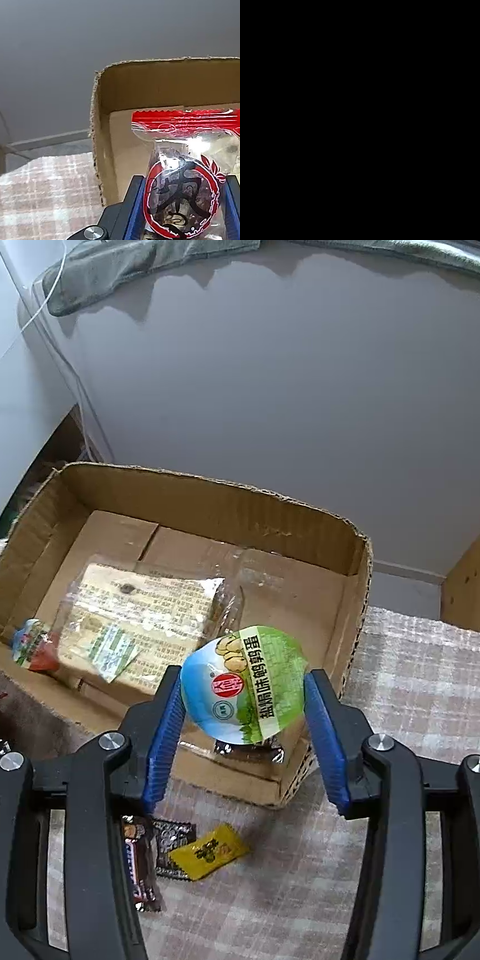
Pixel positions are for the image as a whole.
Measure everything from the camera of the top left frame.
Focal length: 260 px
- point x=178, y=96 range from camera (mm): 258
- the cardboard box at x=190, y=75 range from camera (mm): 240
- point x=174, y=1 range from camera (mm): 589
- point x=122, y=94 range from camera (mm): 247
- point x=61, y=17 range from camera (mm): 572
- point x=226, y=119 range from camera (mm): 134
